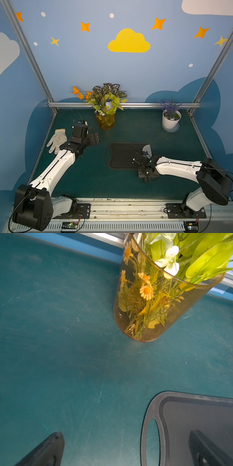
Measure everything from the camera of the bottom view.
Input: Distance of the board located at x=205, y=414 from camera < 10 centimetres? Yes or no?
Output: no
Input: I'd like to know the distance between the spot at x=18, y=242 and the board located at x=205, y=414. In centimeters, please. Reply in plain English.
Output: approx 58.2 centimetres
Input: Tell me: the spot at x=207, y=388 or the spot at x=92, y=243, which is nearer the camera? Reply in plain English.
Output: Pretty sure it's the spot at x=207, y=388.
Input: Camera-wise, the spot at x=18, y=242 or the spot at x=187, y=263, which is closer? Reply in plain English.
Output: The spot at x=187, y=263 is nearer.
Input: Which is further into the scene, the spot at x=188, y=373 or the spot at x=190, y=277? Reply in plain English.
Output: That would be the spot at x=188, y=373.
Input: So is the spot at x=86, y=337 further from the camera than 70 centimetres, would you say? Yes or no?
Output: no
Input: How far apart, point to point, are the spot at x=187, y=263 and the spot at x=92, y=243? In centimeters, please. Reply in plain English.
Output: The distance is about 29.8 centimetres.
